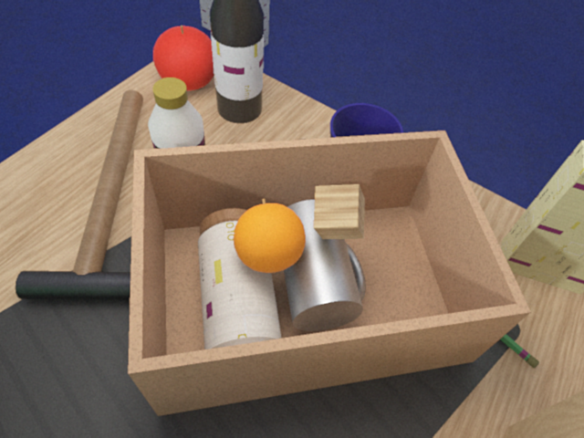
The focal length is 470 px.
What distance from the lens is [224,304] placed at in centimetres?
40.7

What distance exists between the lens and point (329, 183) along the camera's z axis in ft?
1.643

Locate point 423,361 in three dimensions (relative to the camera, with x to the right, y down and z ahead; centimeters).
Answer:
(12.1, 13.1, 42.6)

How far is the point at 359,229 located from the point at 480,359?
196mm

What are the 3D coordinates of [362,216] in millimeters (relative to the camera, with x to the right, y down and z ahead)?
(63, -2, 421)

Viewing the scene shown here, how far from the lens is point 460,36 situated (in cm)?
200.5

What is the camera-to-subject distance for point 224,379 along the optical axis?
0.364 metres

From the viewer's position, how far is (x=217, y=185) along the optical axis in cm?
47.4

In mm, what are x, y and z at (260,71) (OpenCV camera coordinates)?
(-38, -180, 579)

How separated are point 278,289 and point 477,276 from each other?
195mm

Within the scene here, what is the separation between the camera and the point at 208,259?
0.439 metres

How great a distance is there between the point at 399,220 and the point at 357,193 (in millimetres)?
167

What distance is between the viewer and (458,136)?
5.412ft

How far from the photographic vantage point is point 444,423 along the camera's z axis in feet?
1.395

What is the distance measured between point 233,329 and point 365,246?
0.196m

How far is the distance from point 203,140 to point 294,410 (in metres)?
0.278

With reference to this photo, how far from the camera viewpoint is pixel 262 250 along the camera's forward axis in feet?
1.269

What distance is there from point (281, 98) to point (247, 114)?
0.230ft
